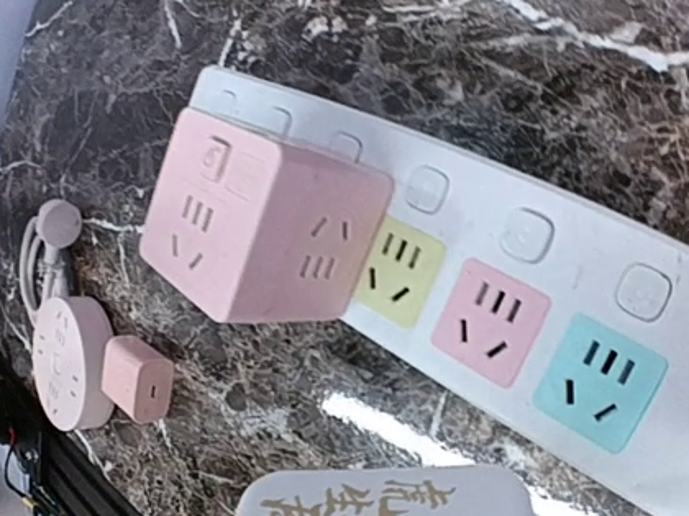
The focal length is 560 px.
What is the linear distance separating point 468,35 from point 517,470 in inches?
7.09

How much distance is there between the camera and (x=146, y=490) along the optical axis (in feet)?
1.15

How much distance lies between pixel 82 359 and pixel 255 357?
146 mm

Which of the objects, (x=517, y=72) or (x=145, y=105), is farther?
(x=145, y=105)

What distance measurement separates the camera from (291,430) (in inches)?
10.63

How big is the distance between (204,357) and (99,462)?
6.66 inches

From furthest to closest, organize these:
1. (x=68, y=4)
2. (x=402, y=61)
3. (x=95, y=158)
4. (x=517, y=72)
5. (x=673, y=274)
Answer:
(x=68, y=4)
(x=95, y=158)
(x=402, y=61)
(x=517, y=72)
(x=673, y=274)

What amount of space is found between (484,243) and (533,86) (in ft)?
0.24

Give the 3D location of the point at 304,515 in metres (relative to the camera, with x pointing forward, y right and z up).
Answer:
(0.092, -0.008, -0.045)

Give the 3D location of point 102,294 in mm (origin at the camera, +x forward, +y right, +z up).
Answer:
(391, -180, -25)

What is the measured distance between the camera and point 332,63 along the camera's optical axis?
26.8 cm

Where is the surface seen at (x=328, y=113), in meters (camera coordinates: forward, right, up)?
(0.228, -0.007, 0.060)

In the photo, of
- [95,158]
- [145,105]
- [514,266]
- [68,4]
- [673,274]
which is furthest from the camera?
[68,4]

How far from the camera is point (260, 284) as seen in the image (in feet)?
0.57

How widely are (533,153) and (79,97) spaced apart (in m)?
0.40

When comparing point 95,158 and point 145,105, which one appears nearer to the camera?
point 145,105

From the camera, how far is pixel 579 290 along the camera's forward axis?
0.532ft

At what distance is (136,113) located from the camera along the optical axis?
0.38 metres

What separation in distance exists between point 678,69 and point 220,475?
0.993ft

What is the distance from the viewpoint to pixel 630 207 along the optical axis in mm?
180

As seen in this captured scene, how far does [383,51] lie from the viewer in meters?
0.25

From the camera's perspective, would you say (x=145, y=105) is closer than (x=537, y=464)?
No

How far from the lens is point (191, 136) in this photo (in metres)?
0.19
